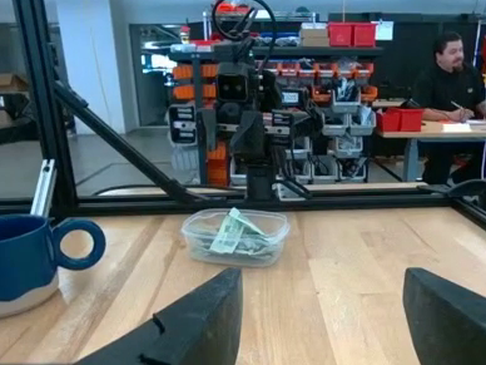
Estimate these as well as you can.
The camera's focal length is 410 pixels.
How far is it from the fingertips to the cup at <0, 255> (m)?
0.426 m
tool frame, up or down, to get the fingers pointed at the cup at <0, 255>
down
